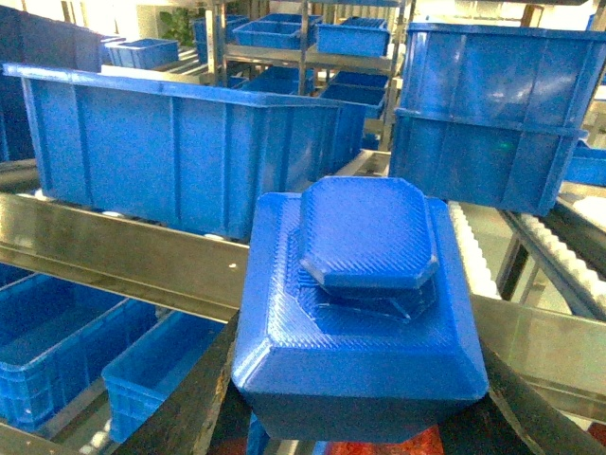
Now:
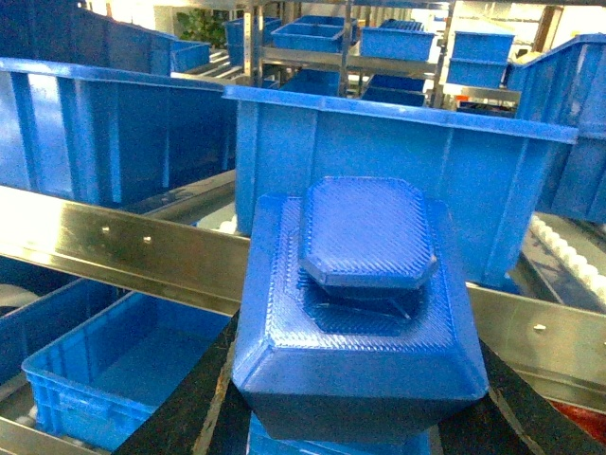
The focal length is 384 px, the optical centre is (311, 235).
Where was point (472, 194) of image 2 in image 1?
[201, 159]
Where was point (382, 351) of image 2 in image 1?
moved
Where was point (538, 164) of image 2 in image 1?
[243, 131]
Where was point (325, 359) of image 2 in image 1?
moved
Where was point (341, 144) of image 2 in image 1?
[100, 118]
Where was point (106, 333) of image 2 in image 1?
[13, 307]
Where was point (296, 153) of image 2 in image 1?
[70, 126]
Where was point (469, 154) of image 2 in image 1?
[191, 124]
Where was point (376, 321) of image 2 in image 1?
on the gripper
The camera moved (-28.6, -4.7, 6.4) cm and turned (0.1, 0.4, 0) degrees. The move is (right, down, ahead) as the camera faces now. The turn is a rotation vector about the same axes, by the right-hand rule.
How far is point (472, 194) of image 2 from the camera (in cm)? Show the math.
In image 1: (201, 159)
Lens distortion: small
Without the rotation = (201, 159) rotated by (-0.1, -0.4, 0) degrees = (198, 160)
Disparity in x = 198 - 472 = -274 px
Pixels from centre = 198 - 311 = -113 px
Depth = (focal length × move right - pixels from centre × move ahead) / disparity = (384 × (-28.6) - (-113) × 6.4) / (-274) = (-10982.4 - (-723.2)) / (-274) = -10259.2 / (-274) = 37.4 cm
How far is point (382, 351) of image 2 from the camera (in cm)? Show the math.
In image 1: it moved, so can't triangulate
Estimated depth ≈ 6.3 cm
